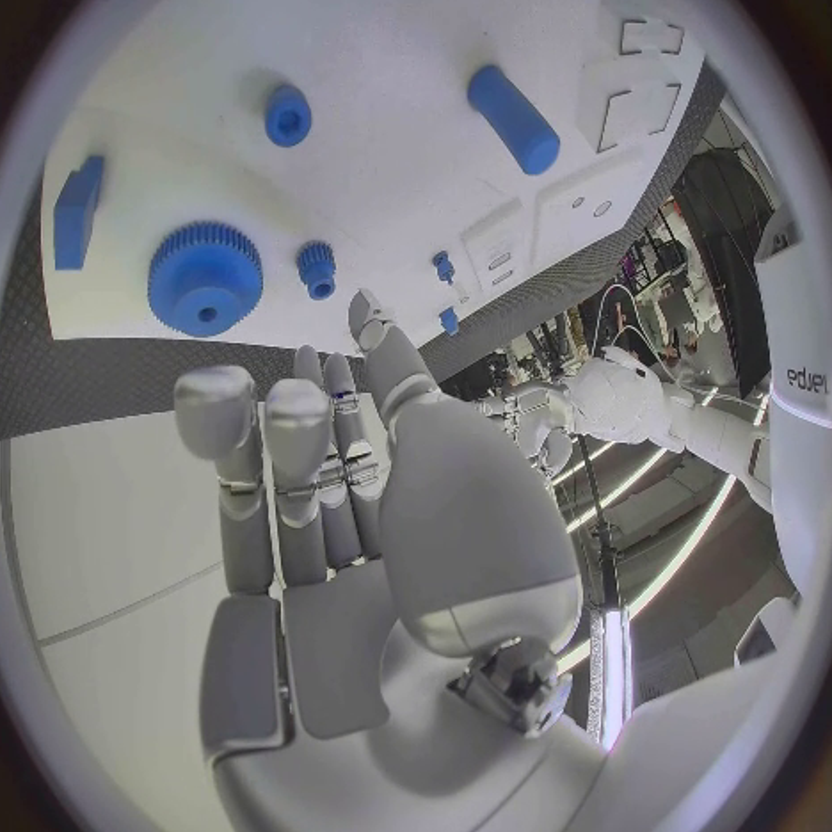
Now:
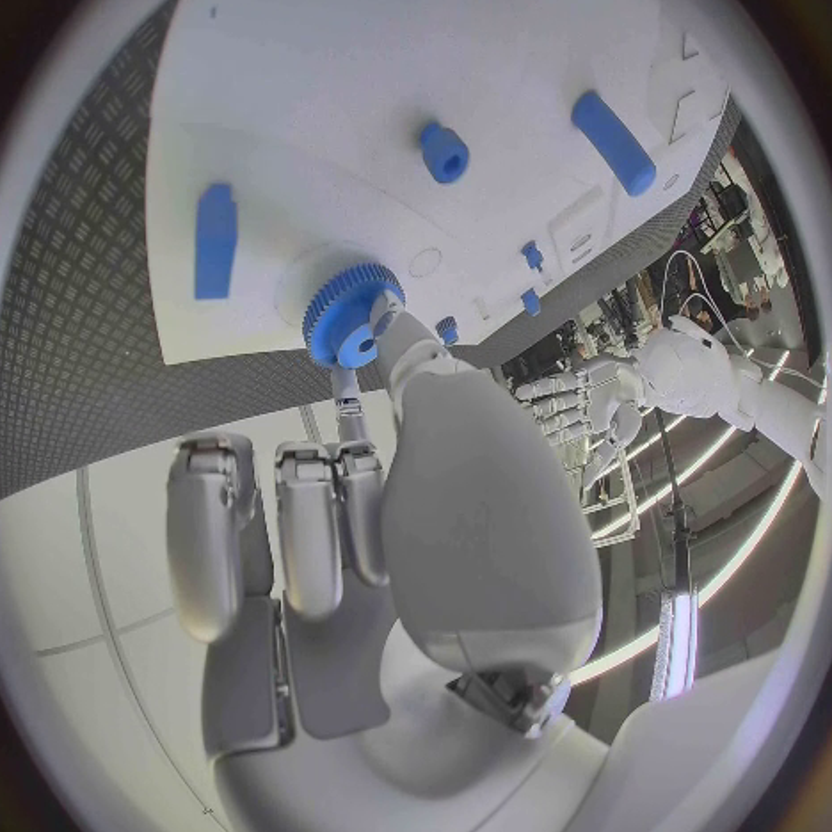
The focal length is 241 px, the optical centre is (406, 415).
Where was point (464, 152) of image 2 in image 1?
[306, 110]
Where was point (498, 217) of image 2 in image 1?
[397, 215]
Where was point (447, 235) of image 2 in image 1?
[334, 228]
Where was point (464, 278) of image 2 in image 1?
[365, 282]
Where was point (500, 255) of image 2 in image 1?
[407, 262]
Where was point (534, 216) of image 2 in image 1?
[442, 220]
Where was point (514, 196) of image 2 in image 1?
[414, 191]
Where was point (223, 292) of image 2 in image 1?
[78, 263]
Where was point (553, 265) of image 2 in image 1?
[471, 284]
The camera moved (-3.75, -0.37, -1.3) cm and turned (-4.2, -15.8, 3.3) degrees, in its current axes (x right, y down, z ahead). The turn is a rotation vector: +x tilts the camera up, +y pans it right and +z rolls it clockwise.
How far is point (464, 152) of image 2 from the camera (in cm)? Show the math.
Same point in image 1: (306, 110)
Lens distortion: too large to triangulate
Depth ≈ 5.6 cm
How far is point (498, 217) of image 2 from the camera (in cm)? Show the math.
Same point in image 1: (397, 215)
Lens distortion: too large to triangulate
Depth ≈ 12.9 cm
